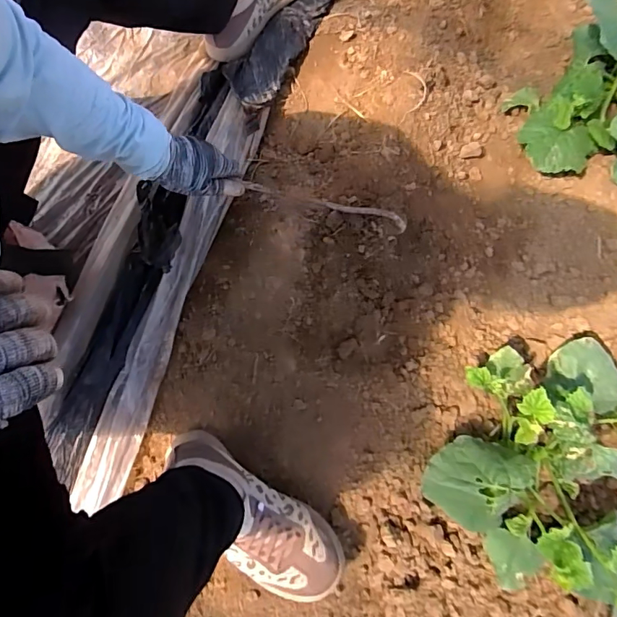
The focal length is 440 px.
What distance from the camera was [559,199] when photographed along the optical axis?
72.6 cm

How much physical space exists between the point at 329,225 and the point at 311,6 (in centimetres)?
39.4

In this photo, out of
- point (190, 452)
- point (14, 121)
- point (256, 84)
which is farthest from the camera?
point (256, 84)

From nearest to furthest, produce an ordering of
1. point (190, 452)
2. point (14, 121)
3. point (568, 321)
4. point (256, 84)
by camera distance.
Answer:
1. point (14, 121)
2. point (190, 452)
3. point (256, 84)
4. point (568, 321)

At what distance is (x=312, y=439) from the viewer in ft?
2.096

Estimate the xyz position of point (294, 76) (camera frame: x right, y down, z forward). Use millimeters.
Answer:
(-24, -385, 686)

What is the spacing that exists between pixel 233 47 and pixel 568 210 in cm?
59.2

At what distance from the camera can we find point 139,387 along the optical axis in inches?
24.99

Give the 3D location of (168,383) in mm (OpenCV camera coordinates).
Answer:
(-205, 104, 646)

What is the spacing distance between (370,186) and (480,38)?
0.343m

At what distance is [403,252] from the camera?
0.669m

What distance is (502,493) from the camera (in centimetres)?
58.5

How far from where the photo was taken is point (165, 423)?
64.0 centimetres

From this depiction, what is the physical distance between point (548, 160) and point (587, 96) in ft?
0.351

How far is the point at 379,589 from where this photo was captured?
0.657 m

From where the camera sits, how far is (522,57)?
741mm

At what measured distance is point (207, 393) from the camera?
0.637 metres

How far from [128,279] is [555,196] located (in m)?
0.668

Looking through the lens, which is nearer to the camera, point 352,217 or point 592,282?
point 352,217

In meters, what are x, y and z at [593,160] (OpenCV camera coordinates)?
(0.444, -0.241, 0.731)

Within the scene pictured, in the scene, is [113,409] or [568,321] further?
[568,321]

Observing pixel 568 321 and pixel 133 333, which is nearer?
pixel 133 333

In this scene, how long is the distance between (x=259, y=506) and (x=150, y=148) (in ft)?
1.402
